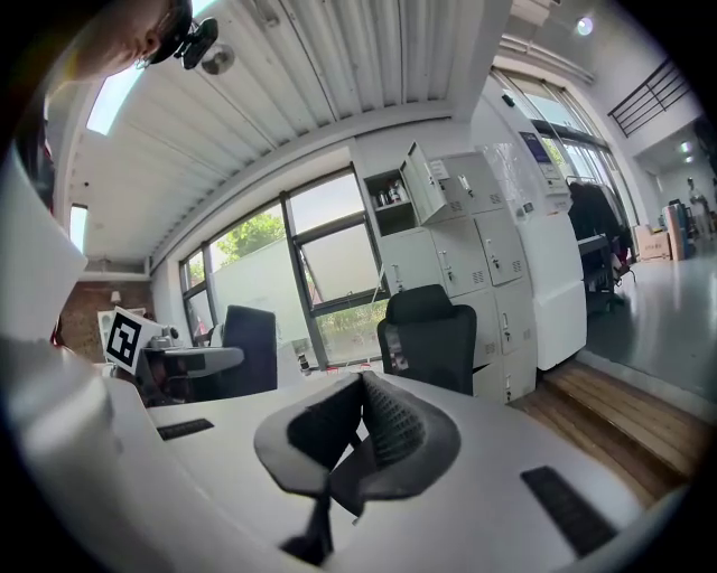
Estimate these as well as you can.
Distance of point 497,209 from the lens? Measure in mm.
849 mm
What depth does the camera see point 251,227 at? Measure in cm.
205.4 cm
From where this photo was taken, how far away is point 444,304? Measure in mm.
766 mm
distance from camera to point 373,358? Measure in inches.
70.3 in
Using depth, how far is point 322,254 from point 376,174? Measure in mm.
1133 mm
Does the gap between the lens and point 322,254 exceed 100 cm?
yep
